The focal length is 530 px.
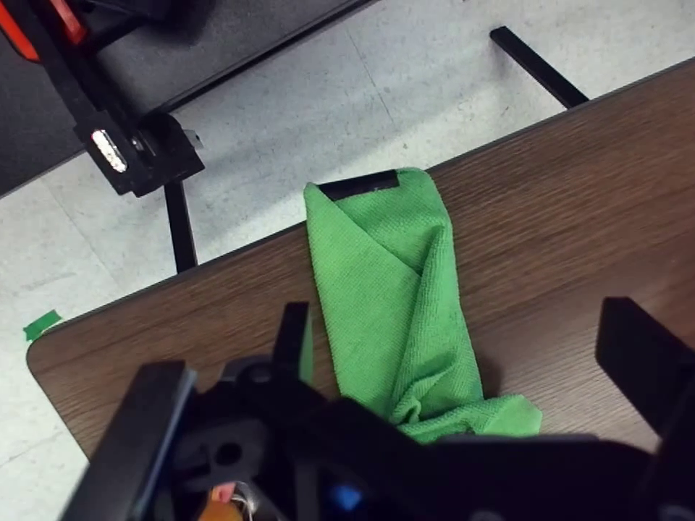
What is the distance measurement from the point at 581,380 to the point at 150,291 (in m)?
0.299

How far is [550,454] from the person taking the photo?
0.297 ft

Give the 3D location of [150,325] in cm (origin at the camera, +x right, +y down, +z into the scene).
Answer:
(-12.1, 4.0, 33.3)

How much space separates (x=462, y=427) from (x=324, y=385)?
3.77 inches

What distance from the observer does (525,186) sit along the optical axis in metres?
0.333

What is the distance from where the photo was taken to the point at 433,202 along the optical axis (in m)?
0.303

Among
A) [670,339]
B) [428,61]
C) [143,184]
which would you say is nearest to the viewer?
[670,339]

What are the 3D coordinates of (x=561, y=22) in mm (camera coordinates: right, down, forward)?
(370, -413, 907)

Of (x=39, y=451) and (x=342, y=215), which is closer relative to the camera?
(x=342, y=215)

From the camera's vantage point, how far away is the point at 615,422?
38.7cm

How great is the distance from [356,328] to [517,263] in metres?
0.119

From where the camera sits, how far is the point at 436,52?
907mm

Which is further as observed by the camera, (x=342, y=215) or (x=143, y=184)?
(x=342, y=215)

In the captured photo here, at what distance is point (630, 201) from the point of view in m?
0.341

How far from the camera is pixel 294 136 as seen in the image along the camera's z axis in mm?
932

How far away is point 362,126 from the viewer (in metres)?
0.931

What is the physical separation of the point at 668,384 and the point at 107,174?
21.7cm

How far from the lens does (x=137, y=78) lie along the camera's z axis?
259 millimetres

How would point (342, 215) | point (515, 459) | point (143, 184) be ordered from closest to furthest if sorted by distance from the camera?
point (515, 459), point (143, 184), point (342, 215)

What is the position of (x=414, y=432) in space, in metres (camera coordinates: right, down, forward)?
(0.039, 0.101, 0.310)

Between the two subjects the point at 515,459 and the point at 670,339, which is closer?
the point at 515,459

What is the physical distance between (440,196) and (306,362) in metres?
0.215

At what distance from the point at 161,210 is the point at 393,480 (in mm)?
970
